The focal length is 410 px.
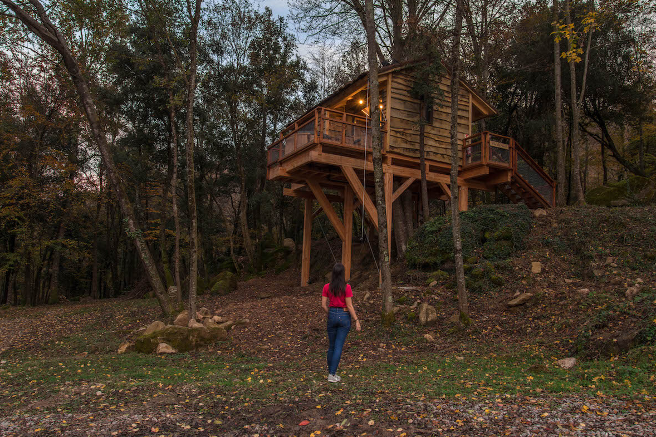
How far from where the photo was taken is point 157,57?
1916cm

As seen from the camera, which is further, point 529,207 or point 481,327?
point 529,207

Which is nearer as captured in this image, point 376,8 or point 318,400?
point 318,400

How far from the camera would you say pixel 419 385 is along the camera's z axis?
593cm

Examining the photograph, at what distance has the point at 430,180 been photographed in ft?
54.1

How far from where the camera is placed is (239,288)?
20.8m

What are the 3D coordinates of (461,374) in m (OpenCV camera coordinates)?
(2.13, 2.50, 6.53)

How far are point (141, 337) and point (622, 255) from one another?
40.1 ft

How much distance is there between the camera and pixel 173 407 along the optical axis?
510 centimetres

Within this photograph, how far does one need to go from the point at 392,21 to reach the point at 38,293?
28.0 metres

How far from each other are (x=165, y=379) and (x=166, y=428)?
2.52m

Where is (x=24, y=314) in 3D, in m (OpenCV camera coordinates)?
(-13.90, 4.42, 18.75)

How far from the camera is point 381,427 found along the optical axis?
4.30 meters

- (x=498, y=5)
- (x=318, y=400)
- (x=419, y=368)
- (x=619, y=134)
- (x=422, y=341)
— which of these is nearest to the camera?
(x=318, y=400)

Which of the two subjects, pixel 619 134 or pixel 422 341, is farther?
pixel 619 134

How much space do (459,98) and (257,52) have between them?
42.5 feet

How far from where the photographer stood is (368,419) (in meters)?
4.52

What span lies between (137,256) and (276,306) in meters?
22.3

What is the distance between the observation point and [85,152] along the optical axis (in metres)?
25.6

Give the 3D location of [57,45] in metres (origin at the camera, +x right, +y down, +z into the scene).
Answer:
(-7.97, -5.09, 12.03)

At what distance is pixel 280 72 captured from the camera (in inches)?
953

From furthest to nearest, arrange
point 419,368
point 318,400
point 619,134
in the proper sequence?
point 619,134 → point 419,368 → point 318,400

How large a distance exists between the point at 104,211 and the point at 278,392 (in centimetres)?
3185
